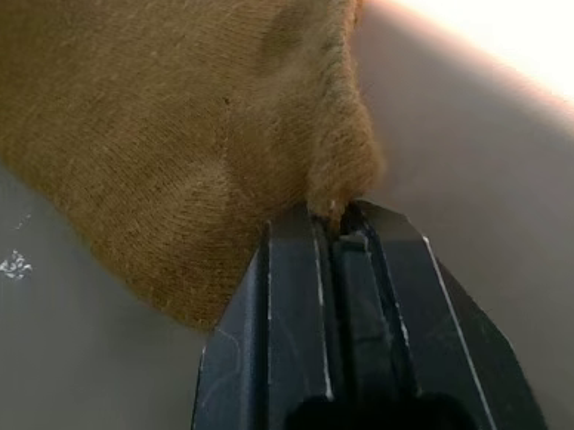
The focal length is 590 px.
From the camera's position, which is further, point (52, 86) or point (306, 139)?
point (52, 86)

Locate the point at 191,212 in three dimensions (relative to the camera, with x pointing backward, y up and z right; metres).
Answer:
(-0.103, 0.001, -0.017)

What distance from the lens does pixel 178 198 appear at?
10.5 cm

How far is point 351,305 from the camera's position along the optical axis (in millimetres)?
68

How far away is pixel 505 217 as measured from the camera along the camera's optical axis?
0.104m

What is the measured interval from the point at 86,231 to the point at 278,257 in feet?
0.185

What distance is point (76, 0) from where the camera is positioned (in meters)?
0.130

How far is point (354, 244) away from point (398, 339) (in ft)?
0.051

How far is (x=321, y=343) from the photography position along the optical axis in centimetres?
6.2

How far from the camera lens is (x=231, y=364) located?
0.203 feet

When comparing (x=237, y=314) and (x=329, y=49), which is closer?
(x=237, y=314)

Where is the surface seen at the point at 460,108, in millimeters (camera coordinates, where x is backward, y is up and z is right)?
(-115, 21, 35)

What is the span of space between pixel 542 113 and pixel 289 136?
5.3 centimetres

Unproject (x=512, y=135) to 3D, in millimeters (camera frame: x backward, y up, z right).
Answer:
(-112, 15, 43)

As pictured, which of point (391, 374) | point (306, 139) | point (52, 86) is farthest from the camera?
point (52, 86)

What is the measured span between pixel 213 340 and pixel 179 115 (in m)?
0.060

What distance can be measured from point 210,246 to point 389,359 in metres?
0.044

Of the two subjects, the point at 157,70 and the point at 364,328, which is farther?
the point at 157,70

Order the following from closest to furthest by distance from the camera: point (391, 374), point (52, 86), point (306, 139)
point (391, 374) < point (306, 139) < point (52, 86)

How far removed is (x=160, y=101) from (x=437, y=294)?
7.2 centimetres

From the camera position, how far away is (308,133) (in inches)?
3.74

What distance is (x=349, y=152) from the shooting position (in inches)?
3.46

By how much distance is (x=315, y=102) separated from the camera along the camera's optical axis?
0.096 m
